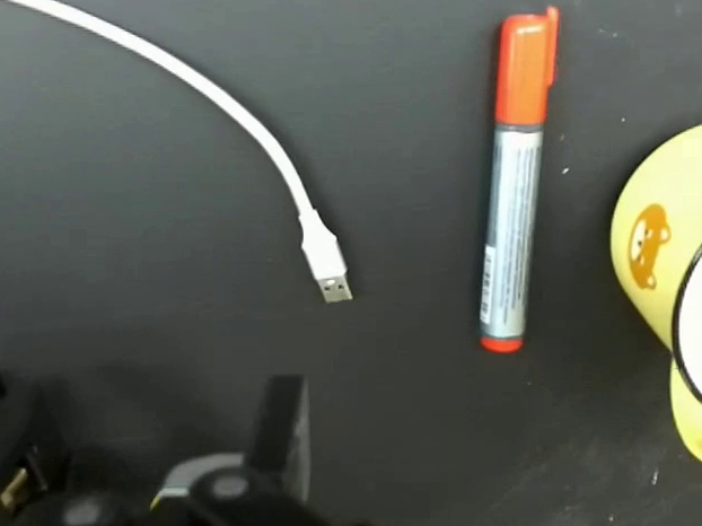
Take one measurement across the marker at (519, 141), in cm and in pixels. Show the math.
Physical size ~ 13.4 cm
Endpoints: (502, 353), (530, 14)
Apparent size = sqrt((530 - 502)**2 + (353 - 14)**2) = 340 px
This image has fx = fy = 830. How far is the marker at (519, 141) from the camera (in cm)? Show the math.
Depth = focal length * physical size / apparent size = 830 * 13.4 / 340 = 32.7 cm
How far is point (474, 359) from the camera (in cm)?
36.1
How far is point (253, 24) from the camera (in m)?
0.297
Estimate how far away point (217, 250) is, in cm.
33.1
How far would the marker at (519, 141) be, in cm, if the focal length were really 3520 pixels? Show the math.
Depth = focal length * physical size / apparent size = 3520 * 13.4 / 340 = 138.7 cm
